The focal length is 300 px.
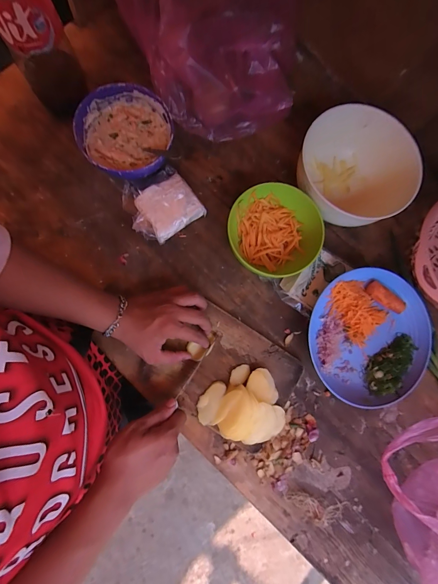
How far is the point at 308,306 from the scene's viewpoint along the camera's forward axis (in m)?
0.51

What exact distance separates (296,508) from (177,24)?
72.9 cm

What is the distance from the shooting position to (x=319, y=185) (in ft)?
1.83

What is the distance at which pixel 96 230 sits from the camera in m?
0.52

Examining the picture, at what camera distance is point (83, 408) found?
34.0 cm

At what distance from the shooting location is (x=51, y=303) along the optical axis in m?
0.36

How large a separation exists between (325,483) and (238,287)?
34.5cm

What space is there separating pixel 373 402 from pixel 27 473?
476 millimetres

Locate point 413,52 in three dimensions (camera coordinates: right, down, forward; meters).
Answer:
(0.308, -0.380, 0.478)

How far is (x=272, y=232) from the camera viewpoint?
506 mm

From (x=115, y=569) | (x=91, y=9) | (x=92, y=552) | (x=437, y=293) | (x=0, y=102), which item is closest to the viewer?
(x=92, y=552)

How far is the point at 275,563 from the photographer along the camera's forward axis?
115.6 cm

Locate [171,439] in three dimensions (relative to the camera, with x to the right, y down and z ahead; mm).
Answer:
(-64, 196, 402)

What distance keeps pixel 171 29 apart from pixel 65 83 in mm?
233

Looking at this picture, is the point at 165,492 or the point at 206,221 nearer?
the point at 206,221

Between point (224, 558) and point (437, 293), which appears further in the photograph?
point (224, 558)

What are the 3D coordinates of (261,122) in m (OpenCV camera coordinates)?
(0.076, -0.302, 0.539)

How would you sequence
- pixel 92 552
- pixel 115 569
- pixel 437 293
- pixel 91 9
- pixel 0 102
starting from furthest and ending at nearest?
pixel 115 569
pixel 91 9
pixel 0 102
pixel 437 293
pixel 92 552

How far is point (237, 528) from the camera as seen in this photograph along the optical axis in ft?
3.82

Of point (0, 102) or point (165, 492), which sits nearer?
point (0, 102)

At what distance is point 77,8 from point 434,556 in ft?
3.31

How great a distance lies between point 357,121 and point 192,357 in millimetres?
483

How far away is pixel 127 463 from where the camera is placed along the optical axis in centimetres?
37.0
